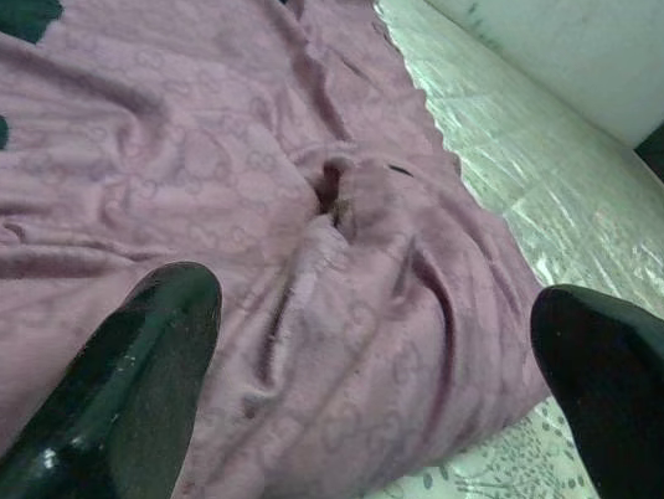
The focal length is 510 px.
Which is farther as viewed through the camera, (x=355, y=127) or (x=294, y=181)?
(x=355, y=127)

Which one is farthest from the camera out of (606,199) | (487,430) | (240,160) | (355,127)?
(606,199)

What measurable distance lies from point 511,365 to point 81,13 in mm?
315

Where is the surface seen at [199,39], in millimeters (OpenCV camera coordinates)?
(-97, -154, 370)

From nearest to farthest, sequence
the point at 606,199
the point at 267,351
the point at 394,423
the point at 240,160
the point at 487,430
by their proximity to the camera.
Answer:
the point at 267,351, the point at 394,423, the point at 487,430, the point at 240,160, the point at 606,199

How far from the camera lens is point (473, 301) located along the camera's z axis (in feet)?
0.744

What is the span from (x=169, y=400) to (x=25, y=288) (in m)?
0.080

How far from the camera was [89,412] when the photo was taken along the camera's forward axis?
57 mm

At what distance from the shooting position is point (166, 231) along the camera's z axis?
20.8 cm

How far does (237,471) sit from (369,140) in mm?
310

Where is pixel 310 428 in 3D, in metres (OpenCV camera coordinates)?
(-0.006, 0.051, 0.139)

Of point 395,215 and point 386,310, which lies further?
point 395,215

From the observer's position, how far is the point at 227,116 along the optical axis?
28.7 cm

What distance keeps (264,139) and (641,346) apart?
249 mm

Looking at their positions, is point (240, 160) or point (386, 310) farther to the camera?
point (240, 160)

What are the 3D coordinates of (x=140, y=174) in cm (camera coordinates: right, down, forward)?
(-8.7, -3.4, 22.8)

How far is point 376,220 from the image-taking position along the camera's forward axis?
0.725 feet

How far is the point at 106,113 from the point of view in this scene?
0.247 meters

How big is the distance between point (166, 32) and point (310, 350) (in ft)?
0.947

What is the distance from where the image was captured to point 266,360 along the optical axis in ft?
0.444

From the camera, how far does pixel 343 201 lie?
0.780ft

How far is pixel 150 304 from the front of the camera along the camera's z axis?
0.076m

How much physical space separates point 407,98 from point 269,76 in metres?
0.201
